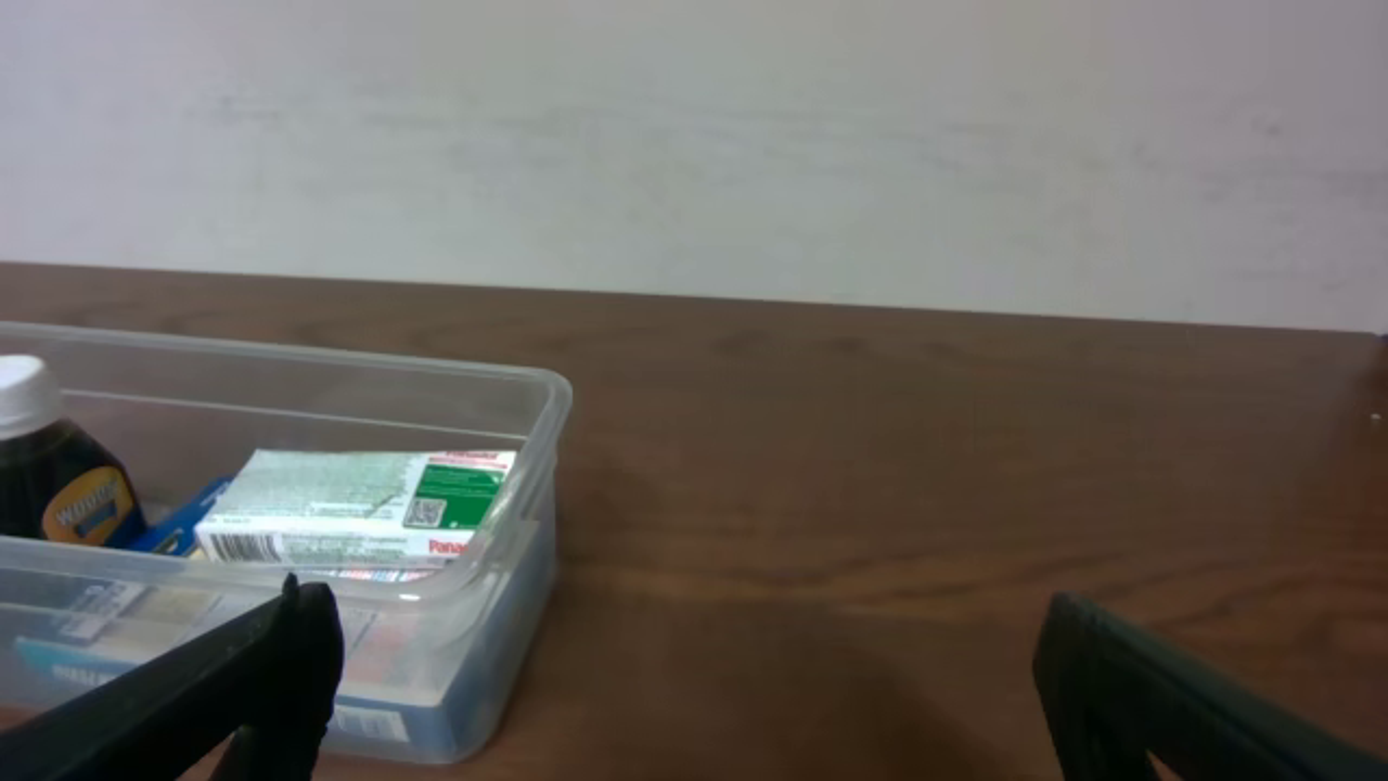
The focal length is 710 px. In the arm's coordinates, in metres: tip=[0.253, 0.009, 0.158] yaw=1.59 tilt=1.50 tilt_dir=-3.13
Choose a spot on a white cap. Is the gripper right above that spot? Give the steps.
White cap: at (40, 400)
Where the gripper would land: below the image
Offset right in the image ≈ -0.239 m
Offset up in the image ≈ 0.156 m
Image right, in the arm's axes = (cos(yaw), sin(yaw)) = (cos(1.59), sin(1.59)) = (-0.019, 1.000)
Image up, in the arm's axes = (-sin(yaw), cos(yaw)) = (-1.000, -0.019)
Move = offset right × image right + offset up × image up = -0.239 × (-0.019, 1.000) + 0.156 × (-1.000, -0.019) = (-0.151, -0.242) m
Goal = tip + move = (0.253, 0.009) + (-0.151, -0.242) = (0.102, -0.233) m
Length of the move = √((-0.151)² + (-0.242)²) = 0.285 m
Lined up (within 0.02 m)? 0.285 ≥ 0.02, so no
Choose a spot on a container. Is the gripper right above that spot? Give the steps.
Container: at (185, 402)
Where the gripper would land: below the image
Offset right in the image ≈ -0.236 m
Offset up in the image ≈ 0.215 m
Image right, in the arm's axes = (cos(yaw), sin(yaw)) = (cos(1.59), sin(1.59)) = (-0.019, 1.000)
Image up, in the arm's axes = (-sin(yaw), cos(yaw)) = (-1.000, -0.019)
Move = offset right × image right + offset up × image up = -0.236 × (-0.019, 1.000) + 0.215 × (-1.000, -0.019) = (-0.211, -0.240) m
Goal = tip + move = (0.253, 0.009) + (-0.211, -0.240) = (0.042, -0.231) m
Length of the move = √((-0.211)² + (-0.240)²) = 0.320 m
Lined up (within 0.02 m)? 0.320 ≥ 0.02, so no
